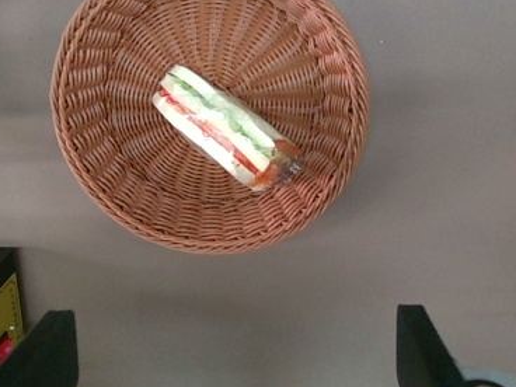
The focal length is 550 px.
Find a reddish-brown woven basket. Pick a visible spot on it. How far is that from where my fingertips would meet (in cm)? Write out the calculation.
Where the fingertips would meet: pixel (233, 290), depth ≈ 16.3 cm
Reddish-brown woven basket: pixel (227, 13), depth ≈ 52.7 cm
Forward = object depth - fingertip depth = 52.7 - 16.3 = 36.4 cm
Right of the fingertips ≈ -3.2 cm
Down from the fingertips ≈ -15.2 cm
Total distance = √(forward² + right² + down²) = √(36.4² + (-3.2)² + (-15.2)²) = 39.6 cm
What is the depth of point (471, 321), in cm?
61.9
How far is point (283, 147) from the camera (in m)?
0.48
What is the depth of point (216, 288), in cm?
61.0
